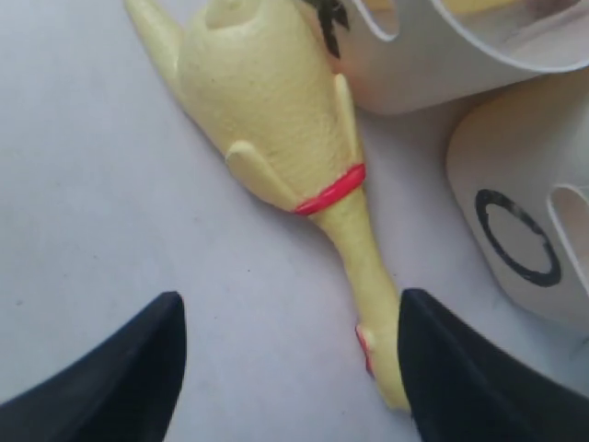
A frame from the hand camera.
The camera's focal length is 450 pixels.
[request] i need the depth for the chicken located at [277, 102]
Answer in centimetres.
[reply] ~22.3 cm
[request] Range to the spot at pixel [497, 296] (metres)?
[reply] ~0.327 m
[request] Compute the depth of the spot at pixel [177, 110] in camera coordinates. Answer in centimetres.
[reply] ~27.8 cm
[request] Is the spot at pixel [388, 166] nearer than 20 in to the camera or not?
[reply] yes
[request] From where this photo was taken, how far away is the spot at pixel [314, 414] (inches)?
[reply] ~11.6 in
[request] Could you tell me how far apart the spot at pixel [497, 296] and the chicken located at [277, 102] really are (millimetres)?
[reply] ~218 mm
